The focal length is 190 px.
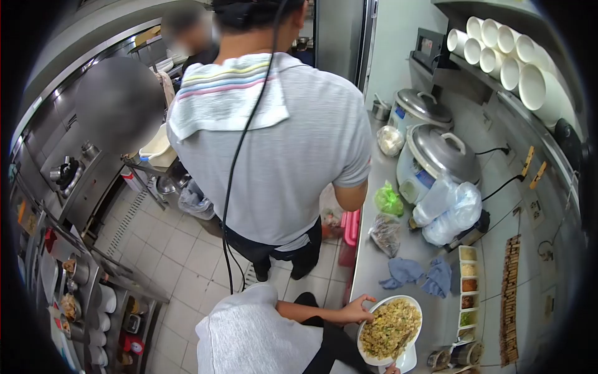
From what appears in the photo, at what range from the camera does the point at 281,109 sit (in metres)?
0.242

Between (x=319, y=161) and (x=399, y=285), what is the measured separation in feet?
1.931

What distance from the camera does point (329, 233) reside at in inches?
57.70

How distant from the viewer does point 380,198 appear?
0.830m

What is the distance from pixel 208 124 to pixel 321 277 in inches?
53.78

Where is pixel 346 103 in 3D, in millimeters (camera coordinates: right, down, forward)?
(64, -124, 261)

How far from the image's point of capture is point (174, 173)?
42.88 inches

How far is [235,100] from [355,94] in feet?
0.600

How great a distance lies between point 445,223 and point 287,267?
3.821 ft

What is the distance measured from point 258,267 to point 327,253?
0.574m

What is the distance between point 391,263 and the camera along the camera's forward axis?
634 mm

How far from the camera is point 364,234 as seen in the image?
734 millimetres

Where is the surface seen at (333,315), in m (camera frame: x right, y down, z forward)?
(0.073, 0.309, 0.384)

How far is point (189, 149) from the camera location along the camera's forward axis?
322 millimetres

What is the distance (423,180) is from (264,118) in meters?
0.697

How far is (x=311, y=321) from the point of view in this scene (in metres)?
0.366

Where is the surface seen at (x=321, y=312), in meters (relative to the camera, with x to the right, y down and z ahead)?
(0.045, 0.302, 0.389)

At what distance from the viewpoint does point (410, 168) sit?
73.4 centimetres
